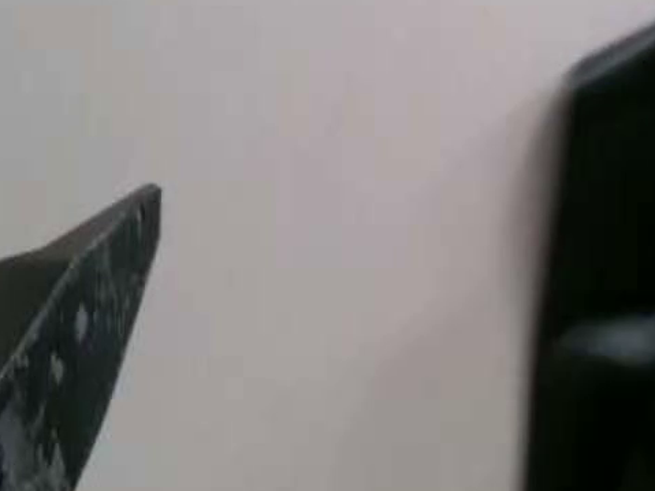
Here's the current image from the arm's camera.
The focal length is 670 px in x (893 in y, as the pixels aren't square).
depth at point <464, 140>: 425 mm
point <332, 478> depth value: 435 mm
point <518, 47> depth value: 422 mm
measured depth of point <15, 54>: 442 mm
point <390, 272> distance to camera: 430 mm
